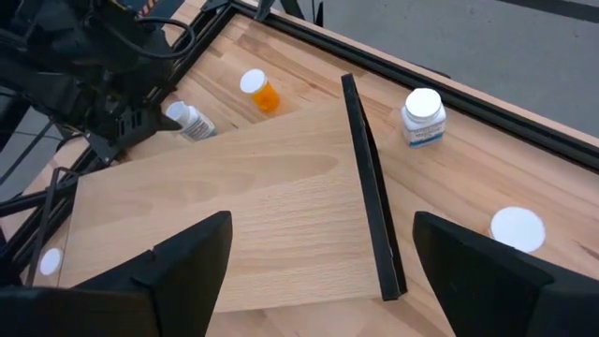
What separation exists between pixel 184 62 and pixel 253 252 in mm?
508

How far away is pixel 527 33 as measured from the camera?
1.26 meters

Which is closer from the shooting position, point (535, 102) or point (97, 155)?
point (97, 155)

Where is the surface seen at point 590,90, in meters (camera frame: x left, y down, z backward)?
(-1.080, -0.293, -1.109)

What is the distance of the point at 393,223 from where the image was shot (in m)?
0.40

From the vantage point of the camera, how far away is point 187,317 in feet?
0.24

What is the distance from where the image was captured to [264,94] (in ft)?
1.62

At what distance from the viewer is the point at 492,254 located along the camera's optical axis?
7.2cm

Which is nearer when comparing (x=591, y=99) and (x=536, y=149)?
(x=536, y=149)

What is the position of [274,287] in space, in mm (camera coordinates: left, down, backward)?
(21, 108, -278)

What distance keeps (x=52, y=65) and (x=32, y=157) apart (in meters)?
2.53

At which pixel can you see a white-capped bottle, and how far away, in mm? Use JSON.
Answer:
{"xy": [518, 227], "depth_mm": 294}

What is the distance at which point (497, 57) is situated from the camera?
1272 mm

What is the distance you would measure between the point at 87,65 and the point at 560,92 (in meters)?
1.48

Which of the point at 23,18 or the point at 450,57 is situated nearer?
the point at 23,18

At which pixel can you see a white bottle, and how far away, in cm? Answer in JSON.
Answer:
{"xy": [423, 114], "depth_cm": 35.2}

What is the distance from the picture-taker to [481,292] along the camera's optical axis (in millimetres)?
73

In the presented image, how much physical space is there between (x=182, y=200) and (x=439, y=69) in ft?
4.42

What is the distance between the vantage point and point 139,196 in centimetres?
37.6
